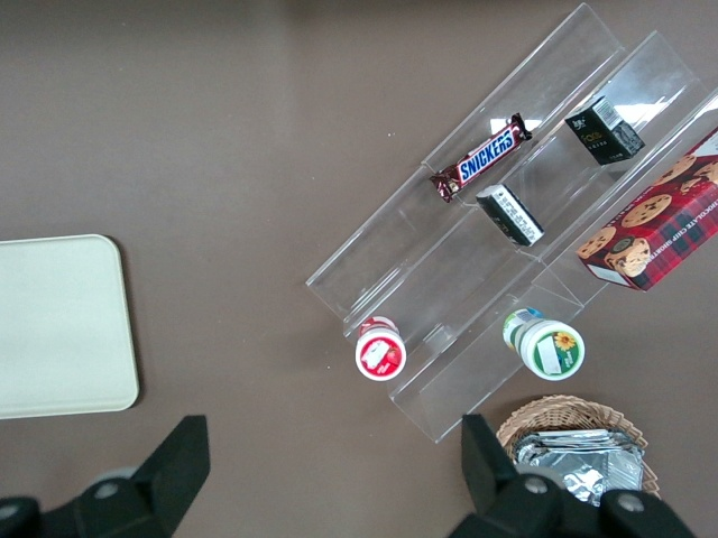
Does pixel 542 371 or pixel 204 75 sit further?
pixel 204 75

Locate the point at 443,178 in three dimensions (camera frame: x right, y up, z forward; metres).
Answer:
(0.094, 0.105, 0.535)

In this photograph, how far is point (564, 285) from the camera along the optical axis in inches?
20.99

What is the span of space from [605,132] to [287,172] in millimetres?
383

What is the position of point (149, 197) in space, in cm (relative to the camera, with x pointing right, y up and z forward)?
(-29.9, 9.4, 61.9)

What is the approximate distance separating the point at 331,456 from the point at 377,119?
48.5 centimetres

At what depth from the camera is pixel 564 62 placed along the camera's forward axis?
0.586 m

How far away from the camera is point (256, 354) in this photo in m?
0.639

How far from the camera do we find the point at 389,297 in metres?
0.619

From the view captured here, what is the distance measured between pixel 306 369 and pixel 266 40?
45.2 centimetres

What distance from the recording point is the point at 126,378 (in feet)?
2.116

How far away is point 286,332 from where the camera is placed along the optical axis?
2.084ft

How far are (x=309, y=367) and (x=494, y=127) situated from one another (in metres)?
0.418

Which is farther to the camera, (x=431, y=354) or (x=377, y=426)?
(x=377, y=426)

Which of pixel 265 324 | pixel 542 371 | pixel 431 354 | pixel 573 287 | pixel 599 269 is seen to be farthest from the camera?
pixel 265 324

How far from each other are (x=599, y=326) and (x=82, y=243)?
0.732 metres

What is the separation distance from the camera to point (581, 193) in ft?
1.969

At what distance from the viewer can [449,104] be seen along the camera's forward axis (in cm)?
59.8

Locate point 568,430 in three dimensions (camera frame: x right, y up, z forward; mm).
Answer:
(270, -221, 598)

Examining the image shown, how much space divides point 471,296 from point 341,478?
32.7 centimetres

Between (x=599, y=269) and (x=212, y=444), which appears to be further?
(x=212, y=444)

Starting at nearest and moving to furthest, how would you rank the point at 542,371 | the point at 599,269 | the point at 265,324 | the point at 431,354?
the point at 542,371, the point at 599,269, the point at 431,354, the point at 265,324

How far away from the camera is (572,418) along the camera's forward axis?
0.625 meters
